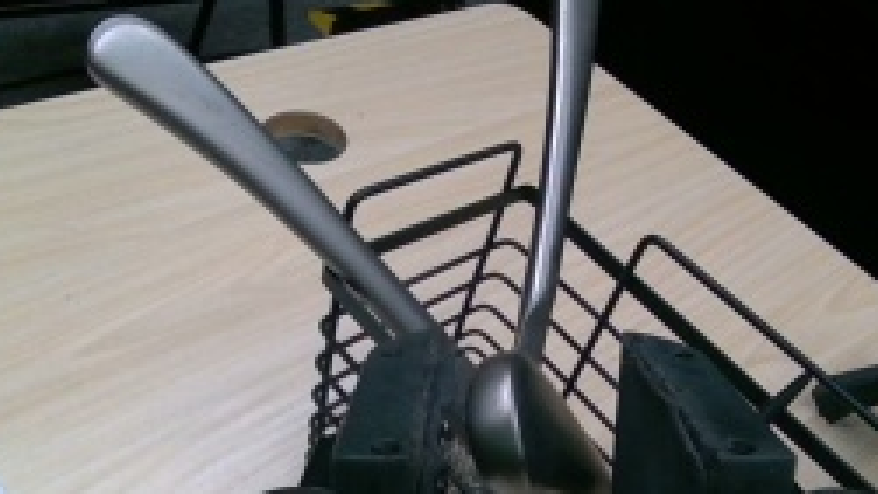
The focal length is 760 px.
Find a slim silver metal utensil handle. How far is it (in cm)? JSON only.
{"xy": [152, 71], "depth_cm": 16.1}
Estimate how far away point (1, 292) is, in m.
0.33
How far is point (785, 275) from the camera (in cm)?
45.5
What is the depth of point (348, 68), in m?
0.49
